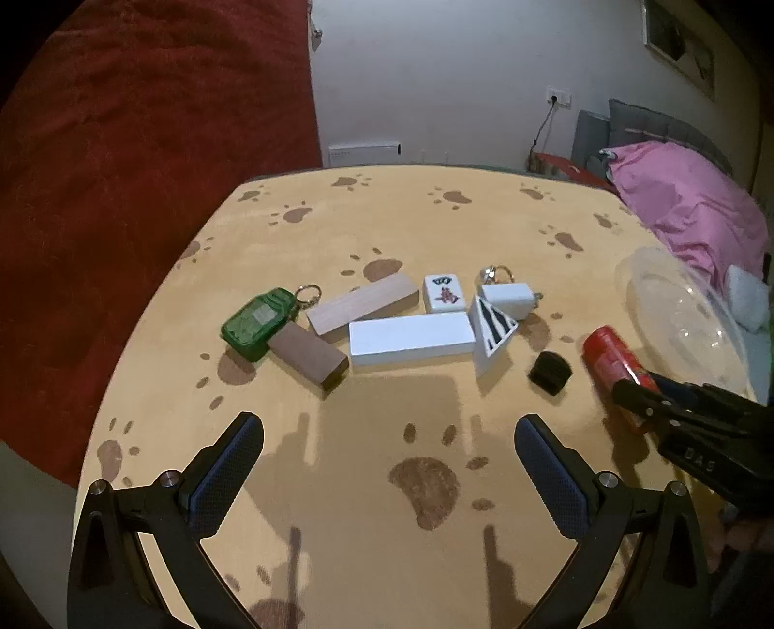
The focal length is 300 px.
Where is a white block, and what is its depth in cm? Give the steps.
Position in the image: (411, 336)
Endpoints: (408, 316), (413, 361)
Span in the image = √((413 - 408)² + (361 - 316)²) = 45 px
Actual span ≈ 3.3 cm
Depth = focal length × actual span / span in the image = 300 × 3.3 / 45 = 22.0 cm
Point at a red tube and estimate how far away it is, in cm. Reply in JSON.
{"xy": [612, 358], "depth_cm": 17.9}
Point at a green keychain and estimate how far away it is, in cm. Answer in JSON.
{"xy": [259, 322], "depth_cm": 21.9}
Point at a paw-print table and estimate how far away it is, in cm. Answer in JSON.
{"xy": [436, 228], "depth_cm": 33.1}
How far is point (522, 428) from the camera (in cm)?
10.1
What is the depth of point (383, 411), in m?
0.192
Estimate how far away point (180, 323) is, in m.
0.247
